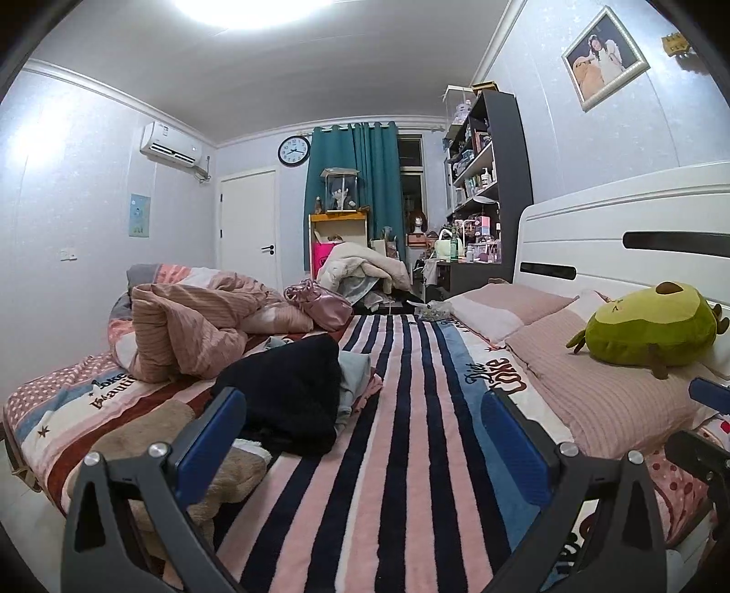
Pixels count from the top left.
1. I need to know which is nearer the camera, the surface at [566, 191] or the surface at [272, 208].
The surface at [566, 191]
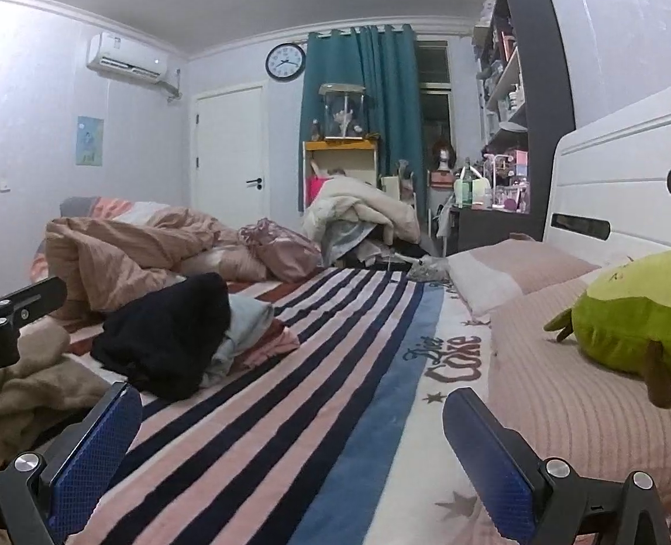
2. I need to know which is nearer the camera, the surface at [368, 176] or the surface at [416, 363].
The surface at [416, 363]
